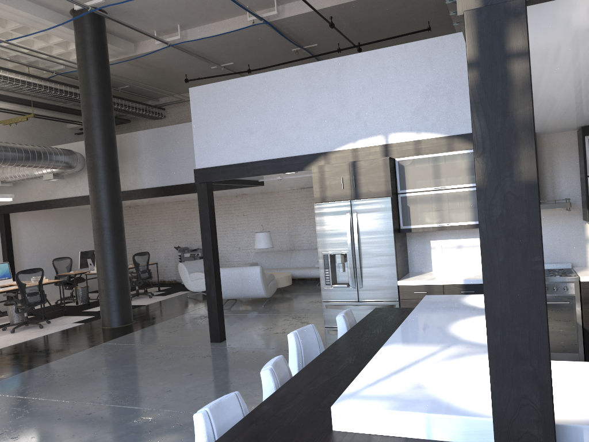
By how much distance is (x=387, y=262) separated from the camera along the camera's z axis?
533 cm

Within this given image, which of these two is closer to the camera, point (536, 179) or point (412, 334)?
point (536, 179)

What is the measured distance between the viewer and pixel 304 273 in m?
11.6

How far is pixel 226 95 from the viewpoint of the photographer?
22.1 ft

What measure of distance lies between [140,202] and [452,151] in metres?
9.16

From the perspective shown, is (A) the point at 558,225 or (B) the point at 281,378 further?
(A) the point at 558,225

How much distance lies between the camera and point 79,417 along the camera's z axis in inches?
182

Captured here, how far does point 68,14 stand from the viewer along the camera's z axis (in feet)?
28.9

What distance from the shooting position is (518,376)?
1.41 m

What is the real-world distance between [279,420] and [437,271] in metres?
4.13

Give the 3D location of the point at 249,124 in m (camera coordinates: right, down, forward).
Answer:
(-0.59, -1.35, 6.61)

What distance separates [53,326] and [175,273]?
5.27 metres

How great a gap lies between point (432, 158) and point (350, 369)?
3400mm

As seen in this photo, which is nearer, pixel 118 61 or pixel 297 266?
pixel 118 61

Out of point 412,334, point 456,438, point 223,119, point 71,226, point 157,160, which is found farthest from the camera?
point 71,226

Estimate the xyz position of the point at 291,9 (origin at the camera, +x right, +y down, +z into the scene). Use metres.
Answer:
(-0.06, -3.90, 9.08)

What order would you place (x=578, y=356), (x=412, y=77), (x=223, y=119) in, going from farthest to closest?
(x=223, y=119)
(x=412, y=77)
(x=578, y=356)

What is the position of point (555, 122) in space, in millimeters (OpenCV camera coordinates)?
(2280, -931, 4459)

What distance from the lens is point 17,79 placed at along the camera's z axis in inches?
388

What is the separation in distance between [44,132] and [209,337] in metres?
8.61

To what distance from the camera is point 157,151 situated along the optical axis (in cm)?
962

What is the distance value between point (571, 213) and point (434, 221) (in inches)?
54.1

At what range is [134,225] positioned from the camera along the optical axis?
48.6 ft
